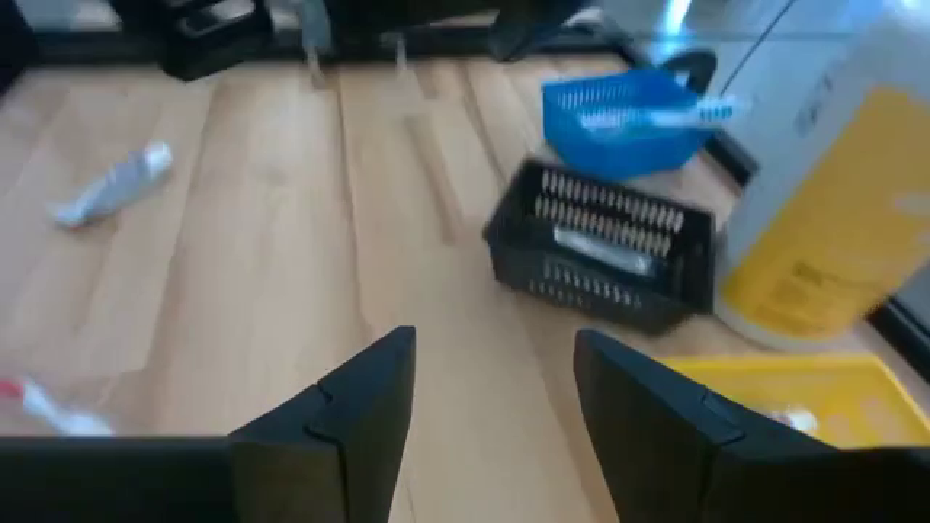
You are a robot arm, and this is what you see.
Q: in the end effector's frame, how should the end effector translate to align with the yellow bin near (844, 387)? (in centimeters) 22.3cm to the right, 11.4cm down.
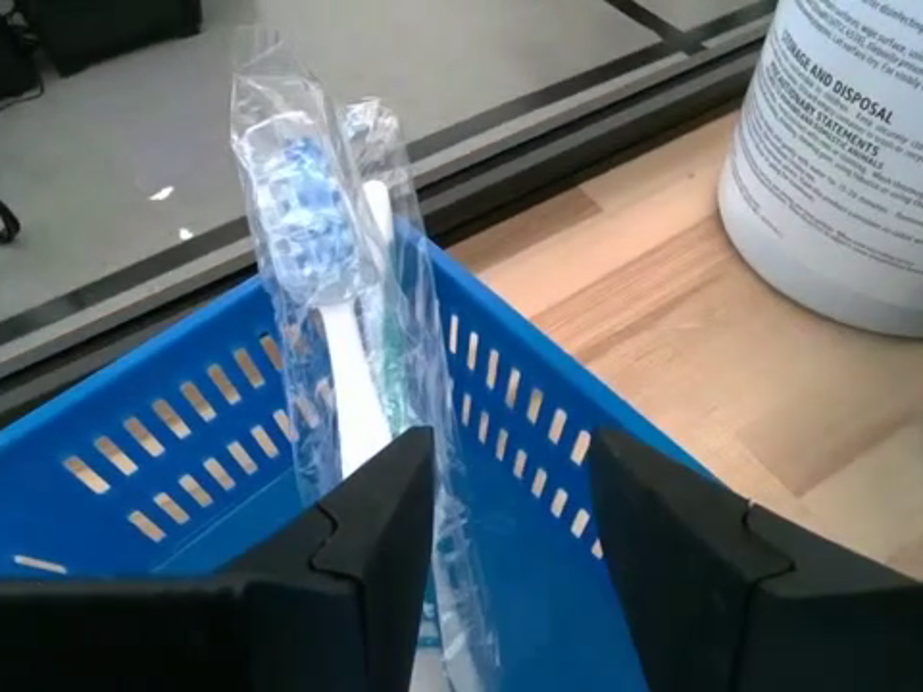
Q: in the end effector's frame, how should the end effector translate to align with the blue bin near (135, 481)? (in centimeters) 8.6cm to the left, 2.3cm down.
